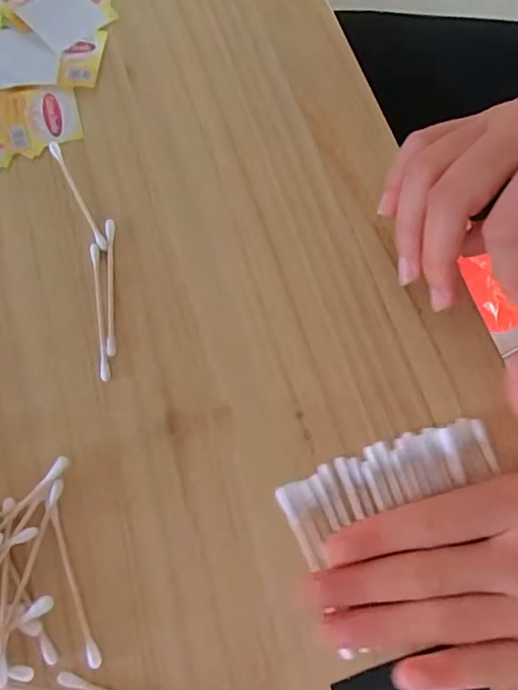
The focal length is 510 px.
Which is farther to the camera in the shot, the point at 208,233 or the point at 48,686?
the point at 208,233

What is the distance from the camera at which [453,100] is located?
368 mm

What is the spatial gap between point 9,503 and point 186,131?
20.8cm

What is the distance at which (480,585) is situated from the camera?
0.648 feet

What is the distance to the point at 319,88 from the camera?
288mm

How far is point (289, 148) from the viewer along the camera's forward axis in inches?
10.92

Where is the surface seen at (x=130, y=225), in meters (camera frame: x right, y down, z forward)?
(-0.066, -0.062, 0.265)

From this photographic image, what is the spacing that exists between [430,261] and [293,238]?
0.073 meters

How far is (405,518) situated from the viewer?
212 mm

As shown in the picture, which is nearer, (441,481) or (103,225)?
(441,481)

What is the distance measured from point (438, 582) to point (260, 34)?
30.1 centimetres

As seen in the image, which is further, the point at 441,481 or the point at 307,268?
the point at 307,268

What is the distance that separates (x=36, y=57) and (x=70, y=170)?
3.06 inches

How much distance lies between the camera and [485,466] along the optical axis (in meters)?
0.225

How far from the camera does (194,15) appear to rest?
310 mm

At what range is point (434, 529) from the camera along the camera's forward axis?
207 mm

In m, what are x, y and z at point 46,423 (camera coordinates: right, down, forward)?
(-0.098, 0.036, 0.237)

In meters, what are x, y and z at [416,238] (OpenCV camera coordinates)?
(0.067, -0.045, 0.219)

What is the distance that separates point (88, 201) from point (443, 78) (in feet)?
0.850

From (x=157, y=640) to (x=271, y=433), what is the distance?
9.7cm

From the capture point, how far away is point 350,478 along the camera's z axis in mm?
225
